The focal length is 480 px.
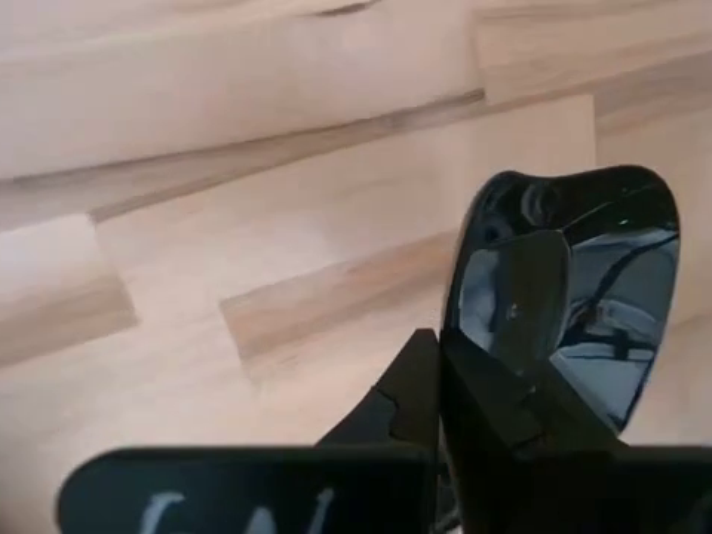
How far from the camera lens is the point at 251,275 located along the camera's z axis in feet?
0.625

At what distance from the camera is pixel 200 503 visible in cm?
3.5

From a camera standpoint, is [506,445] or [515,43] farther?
[515,43]

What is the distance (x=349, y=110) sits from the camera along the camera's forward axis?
179mm

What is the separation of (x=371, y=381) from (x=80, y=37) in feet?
0.545

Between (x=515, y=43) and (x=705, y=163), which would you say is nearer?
(x=515, y=43)

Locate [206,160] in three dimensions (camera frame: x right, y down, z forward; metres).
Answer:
(-0.052, -0.037, 0.174)

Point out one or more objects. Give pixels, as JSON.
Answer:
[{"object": "mini shaped plate", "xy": [570, 289]}]

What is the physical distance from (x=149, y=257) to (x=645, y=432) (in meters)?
0.286

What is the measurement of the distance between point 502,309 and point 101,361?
151 mm

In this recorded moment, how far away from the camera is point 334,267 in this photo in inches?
7.76

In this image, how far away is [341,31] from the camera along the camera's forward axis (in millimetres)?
170

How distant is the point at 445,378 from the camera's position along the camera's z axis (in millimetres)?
85

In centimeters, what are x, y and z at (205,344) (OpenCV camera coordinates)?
(-5.9, 3.1, 19.5)

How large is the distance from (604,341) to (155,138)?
6.20 inches

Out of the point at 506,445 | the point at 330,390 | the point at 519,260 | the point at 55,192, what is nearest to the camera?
the point at 506,445

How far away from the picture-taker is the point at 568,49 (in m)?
0.190

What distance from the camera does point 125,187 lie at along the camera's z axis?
17.2 centimetres
